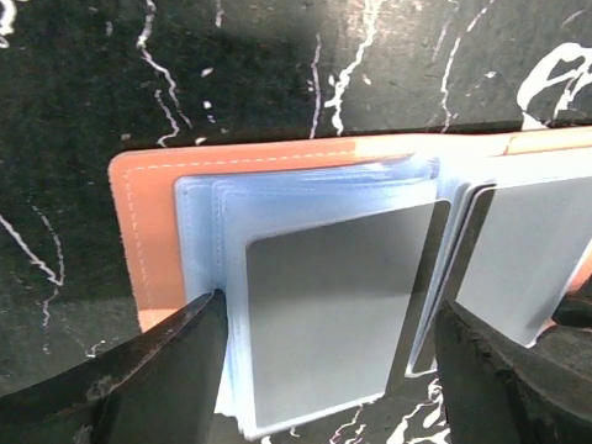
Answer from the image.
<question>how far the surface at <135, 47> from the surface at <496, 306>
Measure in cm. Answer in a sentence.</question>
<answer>My estimate is 13.9 centimetres.</answer>
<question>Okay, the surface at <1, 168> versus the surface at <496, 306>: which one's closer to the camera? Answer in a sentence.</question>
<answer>The surface at <1, 168> is closer to the camera.</answer>
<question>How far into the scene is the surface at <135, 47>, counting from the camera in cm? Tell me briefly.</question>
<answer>10.9 centimetres or so.</answer>
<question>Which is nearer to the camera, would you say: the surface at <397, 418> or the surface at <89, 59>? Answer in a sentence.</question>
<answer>The surface at <89, 59> sits closer.</answer>
